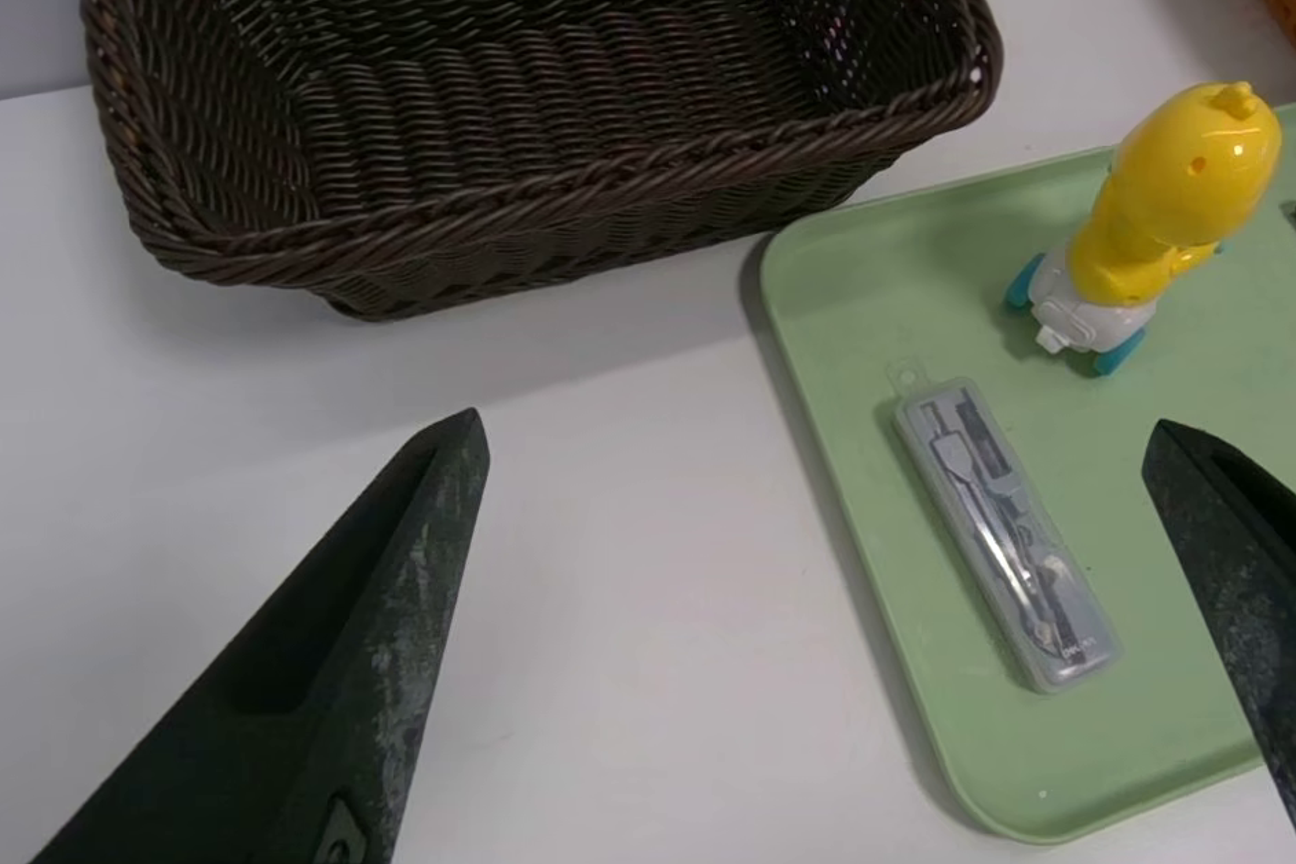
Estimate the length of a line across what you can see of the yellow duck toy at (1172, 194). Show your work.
Real size ~ 11.6 cm
Endpoints: (1041, 345), (1257, 98)
Size in the image = sqrt((1257 - 1041)**2 + (345 - 98)**2) = 328 px
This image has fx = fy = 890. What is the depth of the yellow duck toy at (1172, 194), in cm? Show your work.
Distance from the camera = focal length * real size / size in the image = 890 * 11.6 / 328 = 31.5 cm
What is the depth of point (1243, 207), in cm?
29.9
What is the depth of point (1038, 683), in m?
0.33
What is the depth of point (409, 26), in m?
0.40
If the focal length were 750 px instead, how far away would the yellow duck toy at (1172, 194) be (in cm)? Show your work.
Distance from the camera = focal length * real size / size in the image = 750 * 11.6 / 328 = 26.5 cm
